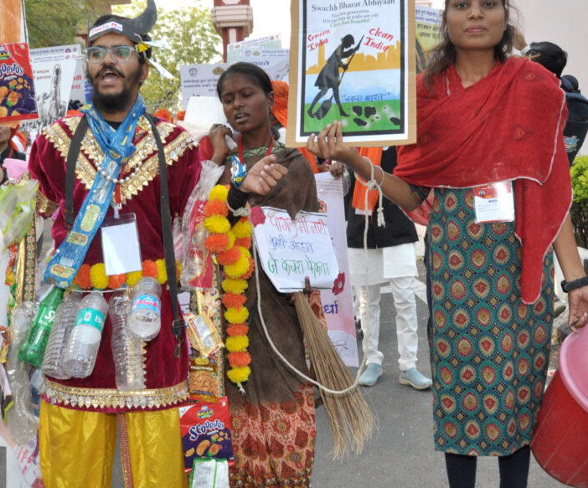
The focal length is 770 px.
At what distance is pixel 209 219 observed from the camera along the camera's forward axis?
9.16 ft

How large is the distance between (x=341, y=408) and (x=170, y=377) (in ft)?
2.61

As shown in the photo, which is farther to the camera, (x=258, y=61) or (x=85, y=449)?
(x=258, y=61)

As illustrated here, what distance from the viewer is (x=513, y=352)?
2.68 m

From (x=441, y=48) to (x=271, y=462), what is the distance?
172 cm

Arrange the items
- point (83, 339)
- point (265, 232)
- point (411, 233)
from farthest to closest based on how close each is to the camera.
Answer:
point (411, 233) → point (265, 232) → point (83, 339)

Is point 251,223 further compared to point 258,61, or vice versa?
point 258,61

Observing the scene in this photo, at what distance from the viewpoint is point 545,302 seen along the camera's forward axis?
2686 mm

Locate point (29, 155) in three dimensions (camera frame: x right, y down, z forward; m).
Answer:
(-0.95, -0.32, 2.75)

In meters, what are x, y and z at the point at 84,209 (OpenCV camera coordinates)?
(-0.71, -0.12, 2.58)

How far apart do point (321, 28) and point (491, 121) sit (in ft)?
2.16

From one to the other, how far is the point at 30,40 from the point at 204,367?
13163 millimetres

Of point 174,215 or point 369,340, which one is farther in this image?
point 369,340

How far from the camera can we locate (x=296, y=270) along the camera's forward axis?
3070mm

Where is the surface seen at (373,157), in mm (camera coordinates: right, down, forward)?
(487, -526, 4679)

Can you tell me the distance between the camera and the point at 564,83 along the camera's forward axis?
4.88 meters

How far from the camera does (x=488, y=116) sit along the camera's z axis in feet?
8.57

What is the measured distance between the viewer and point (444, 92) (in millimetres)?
2710

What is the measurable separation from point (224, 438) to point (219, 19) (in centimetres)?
2084

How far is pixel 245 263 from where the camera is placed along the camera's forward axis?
2979 millimetres

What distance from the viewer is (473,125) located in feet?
8.58

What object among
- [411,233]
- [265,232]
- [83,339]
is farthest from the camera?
[411,233]

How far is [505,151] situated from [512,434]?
99 cm
